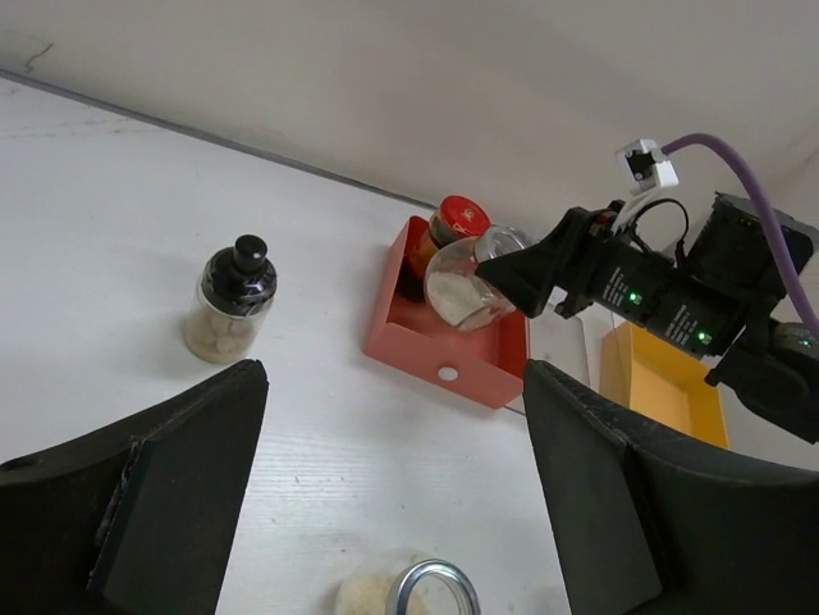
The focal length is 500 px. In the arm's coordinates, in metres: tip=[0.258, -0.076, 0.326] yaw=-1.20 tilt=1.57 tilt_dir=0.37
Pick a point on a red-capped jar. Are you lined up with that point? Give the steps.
Red-capped jar: at (458, 218)
Where the gripper would land if lowered straight down: (210, 576)
Error right in the image ≈ 0.157 m
Error up in the image ≈ 0.349 m
Image right, in the arm's axes = (cos(yaw), sin(yaw)) = (cos(-1.20), sin(-1.20)) = (0.362, -0.932)
Image up, in the arm's axes = (-sin(yaw), cos(yaw)) = (0.932, 0.362)
Move = error right × image right + error up × image up = 0.157 × (0.362, -0.932) + 0.349 × (0.932, 0.362) = (0.382, -0.020) m
Goal = tip + move = (0.258, -0.076) + (0.382, -0.020) = (0.640, -0.096) m
Distance to move = √(0.382² + (-0.020)²) = 0.383 m
Lined up (within 0.02 m)? 0.383 ≥ 0.02, so no
